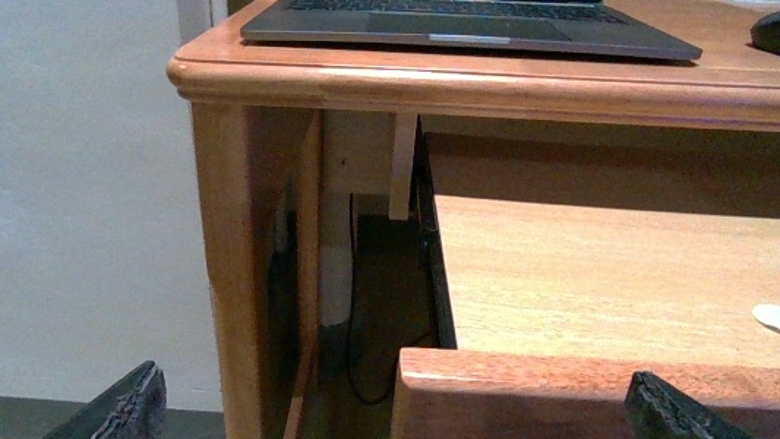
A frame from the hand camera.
Checking alignment with the small white disc @ (774, 316): does the arm go left or right?

right

What is the forward (approach-axis) distance from the jaw tips to the small white disc @ (774, 316)?

153 millimetres

